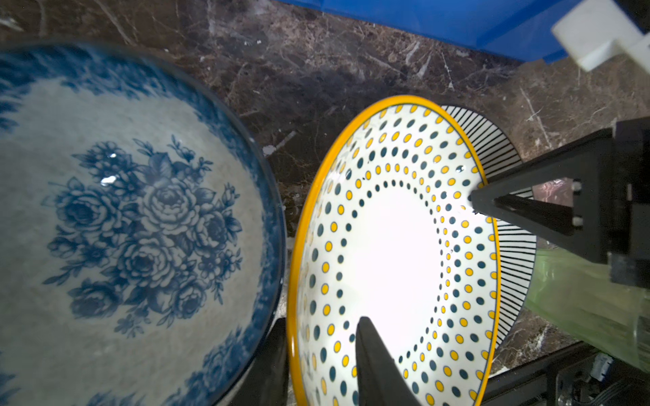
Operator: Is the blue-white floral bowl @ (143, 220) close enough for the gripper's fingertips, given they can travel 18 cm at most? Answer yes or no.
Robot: yes
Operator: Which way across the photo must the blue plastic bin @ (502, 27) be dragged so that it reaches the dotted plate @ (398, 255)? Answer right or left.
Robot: left
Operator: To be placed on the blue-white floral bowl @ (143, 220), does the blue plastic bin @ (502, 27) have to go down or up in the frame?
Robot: down
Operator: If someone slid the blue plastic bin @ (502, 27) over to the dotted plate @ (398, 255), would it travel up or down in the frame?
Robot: down
